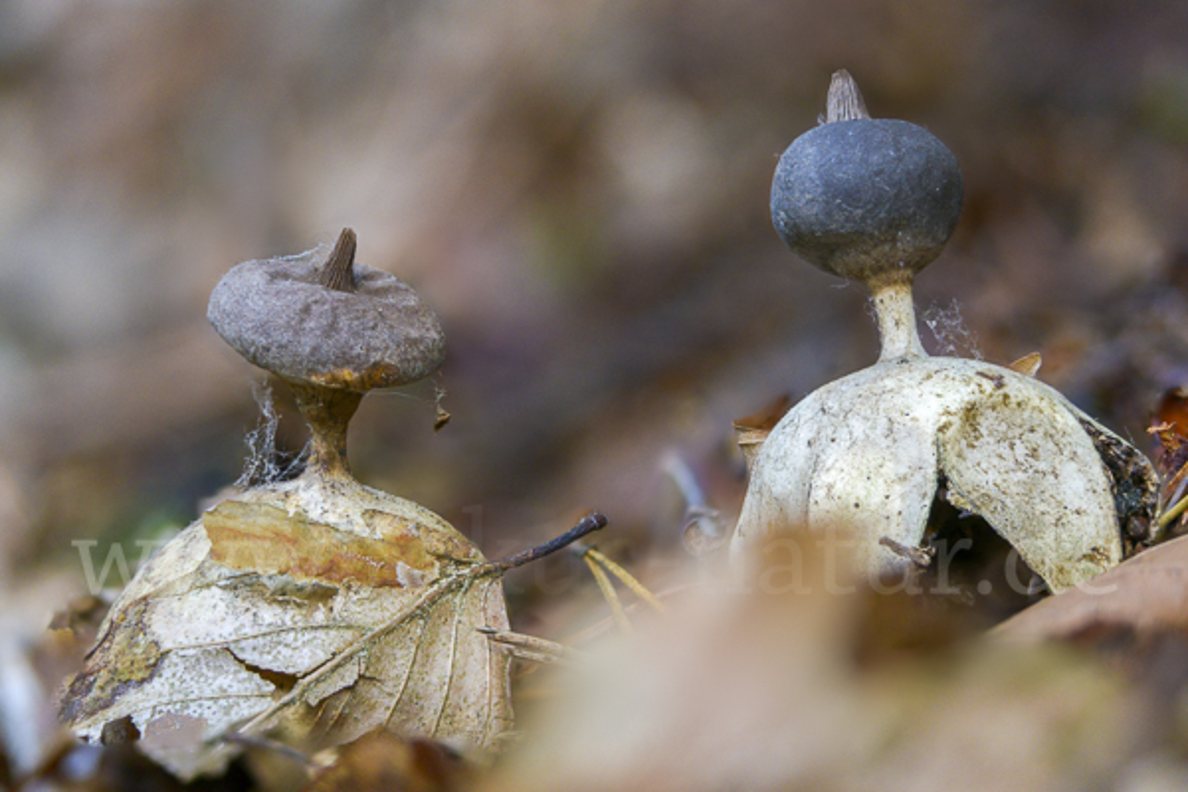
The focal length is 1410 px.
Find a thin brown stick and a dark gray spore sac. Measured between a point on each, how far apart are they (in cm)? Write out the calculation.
Thin brown stick: at (551, 545), depth ≈ 10.9 cm
Dark gray spore sac: at (327, 325), depth ≈ 10.7 cm
Offset in the image plane ≈ 2.4 cm
Depth offset = 10.9 - 10.7 = 0.2 cm
Distance = √(offset in the image plane² + depth offset²) = √(2.4² + 0.2²) = 2.4 cm
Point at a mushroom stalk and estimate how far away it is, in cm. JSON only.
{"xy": [327, 424], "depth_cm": 11.6}
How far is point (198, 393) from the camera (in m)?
0.154
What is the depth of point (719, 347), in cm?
15.5
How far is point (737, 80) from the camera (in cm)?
15.3
